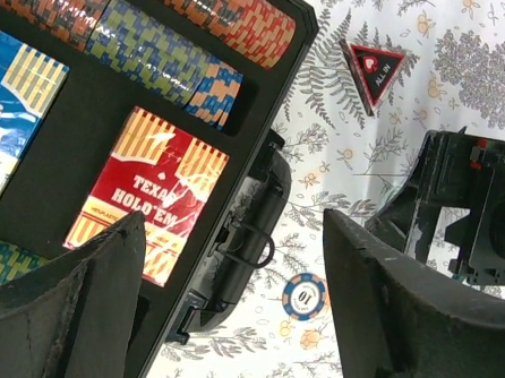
Q: Compared with the jaws, is the red-marked black triangle at [374, 68] on the left or the right?
[A] left
[B] right
A: [B] right
Q: How far forward is the red card deck at [160, 171], measured from the fingertips along where the gripper points?
[A] 0.023 m
[B] 0.045 m
[C] 0.012 m
[D] 0.088 m
A: [D] 0.088 m
Q: Estimate the camera's range to the red-marked black triangle at [374, 68].
[A] 0.216 m
[B] 0.123 m
[C] 0.070 m
[D] 0.378 m
A: [D] 0.378 m
Q: Does the red card deck at [160, 171] appear on the left or right relative to the tool tip?
[A] left
[B] right
A: [A] left
